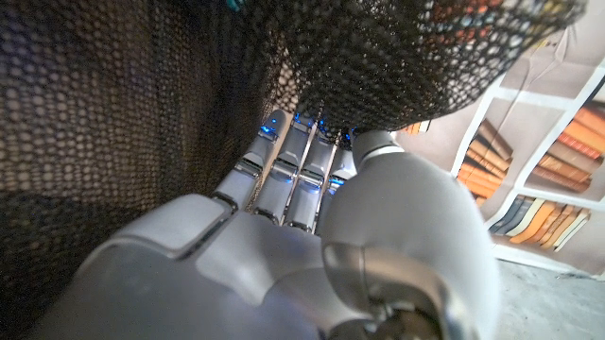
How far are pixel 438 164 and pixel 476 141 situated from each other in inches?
3.19

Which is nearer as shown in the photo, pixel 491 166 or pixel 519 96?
pixel 519 96

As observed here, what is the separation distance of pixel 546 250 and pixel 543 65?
1.425ft

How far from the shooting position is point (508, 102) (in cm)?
39.3

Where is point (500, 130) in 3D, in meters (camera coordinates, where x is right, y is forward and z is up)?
(0.387, 0.418, 0.086)

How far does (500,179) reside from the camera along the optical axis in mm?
465

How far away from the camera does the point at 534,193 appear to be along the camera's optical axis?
0.464 m

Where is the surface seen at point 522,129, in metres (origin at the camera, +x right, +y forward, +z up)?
(0.421, 0.410, 0.086)

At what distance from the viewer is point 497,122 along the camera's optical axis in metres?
0.412

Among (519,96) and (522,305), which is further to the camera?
(522,305)

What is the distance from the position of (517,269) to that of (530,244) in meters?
0.130

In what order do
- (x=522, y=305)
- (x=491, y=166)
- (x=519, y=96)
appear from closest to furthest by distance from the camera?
(x=519, y=96) → (x=491, y=166) → (x=522, y=305)

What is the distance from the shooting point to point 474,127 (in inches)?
16.77

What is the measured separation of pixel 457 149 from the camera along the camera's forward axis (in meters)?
0.453

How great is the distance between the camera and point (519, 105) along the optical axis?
392mm

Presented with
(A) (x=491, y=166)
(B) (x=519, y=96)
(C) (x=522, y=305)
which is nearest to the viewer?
(B) (x=519, y=96)

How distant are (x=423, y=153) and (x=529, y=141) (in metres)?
0.189

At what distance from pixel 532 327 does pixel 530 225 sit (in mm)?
309

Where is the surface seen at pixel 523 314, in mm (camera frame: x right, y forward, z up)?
(634, 615, -370)

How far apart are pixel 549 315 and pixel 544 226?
340 millimetres

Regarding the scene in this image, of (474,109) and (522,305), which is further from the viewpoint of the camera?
(522,305)

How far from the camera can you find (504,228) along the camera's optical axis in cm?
52.2

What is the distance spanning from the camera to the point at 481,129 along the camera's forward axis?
0.425 metres
